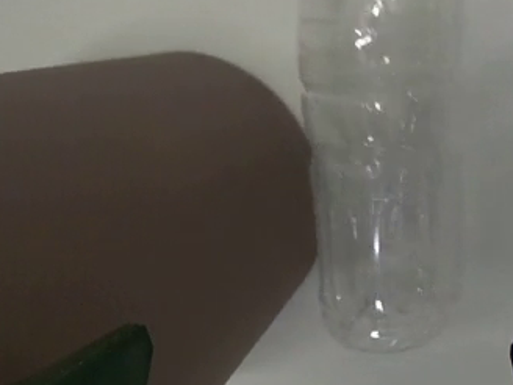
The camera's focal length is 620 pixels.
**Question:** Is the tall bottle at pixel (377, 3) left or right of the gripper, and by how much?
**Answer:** About 0.8 in to the right, I think.

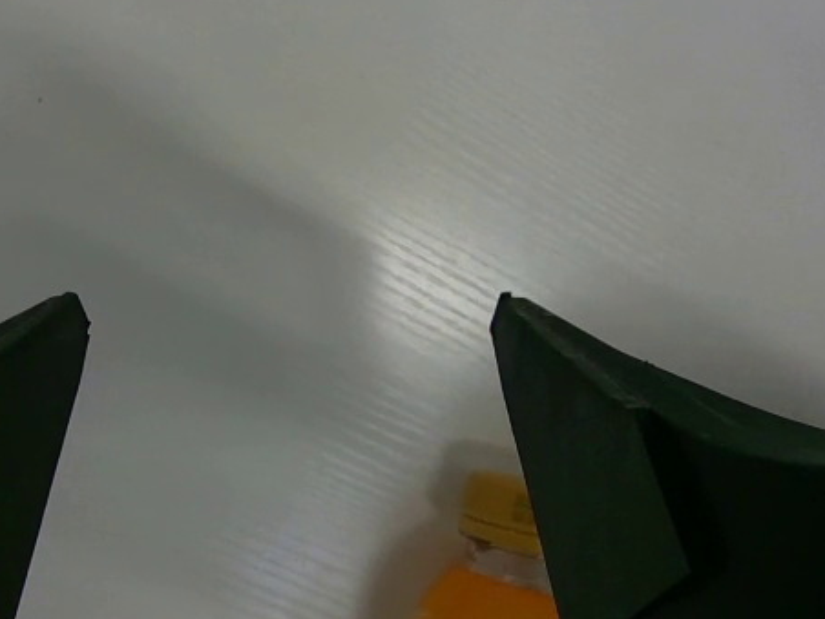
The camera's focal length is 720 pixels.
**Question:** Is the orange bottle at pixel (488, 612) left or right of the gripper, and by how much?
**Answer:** About 2.1 in to the right, I think.

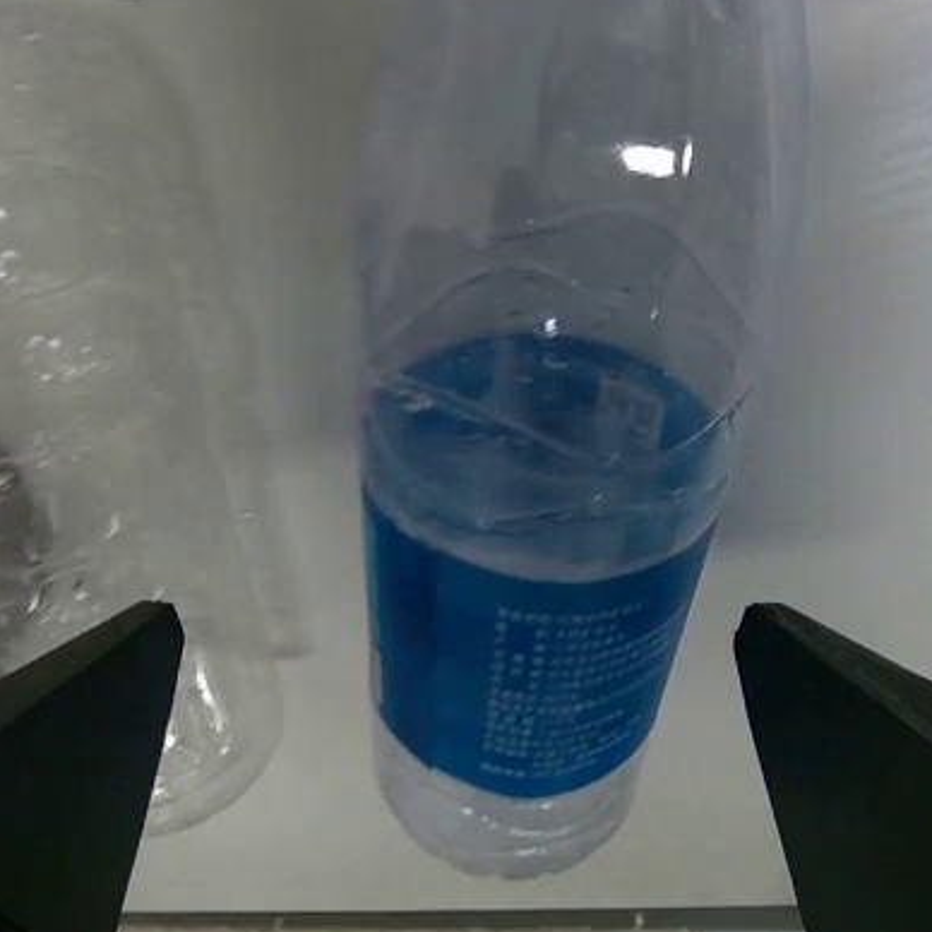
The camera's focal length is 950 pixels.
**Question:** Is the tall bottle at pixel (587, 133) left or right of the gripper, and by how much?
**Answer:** About 0.9 in to the right, I think.

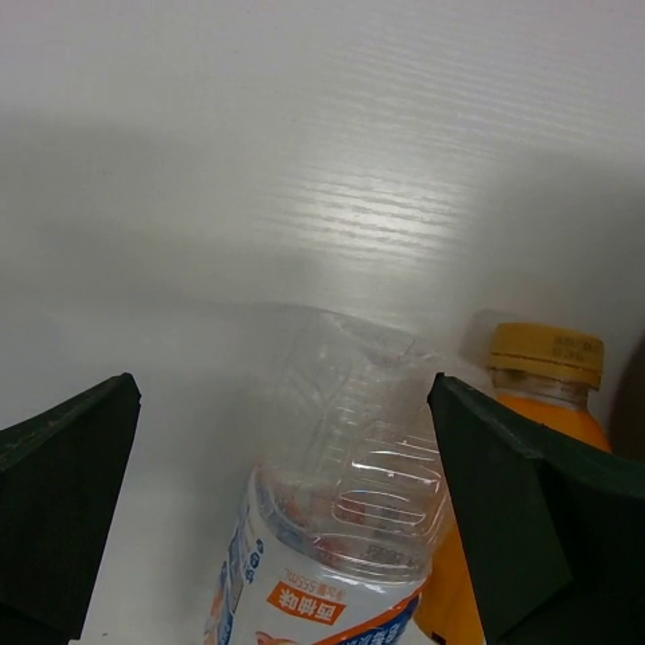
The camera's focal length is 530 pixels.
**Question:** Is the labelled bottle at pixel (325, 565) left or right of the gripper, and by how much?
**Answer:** About 0.5 in to the right, I think.

